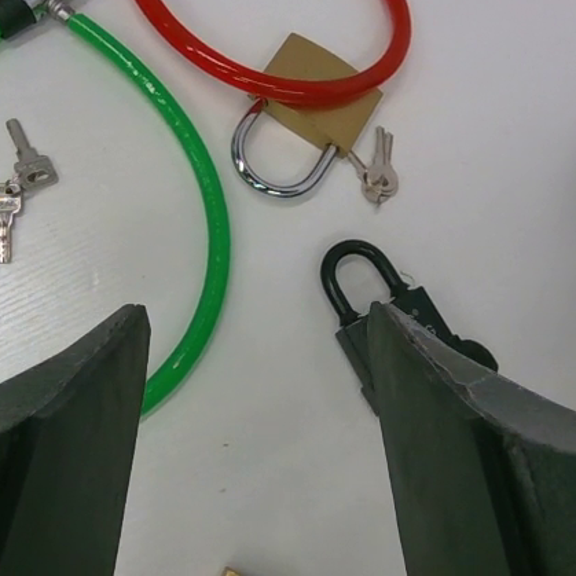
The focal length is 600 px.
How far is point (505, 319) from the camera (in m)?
0.346
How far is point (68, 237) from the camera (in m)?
0.298
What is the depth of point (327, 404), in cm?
30.5
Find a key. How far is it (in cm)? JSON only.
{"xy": [3, 194], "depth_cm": 29.4}
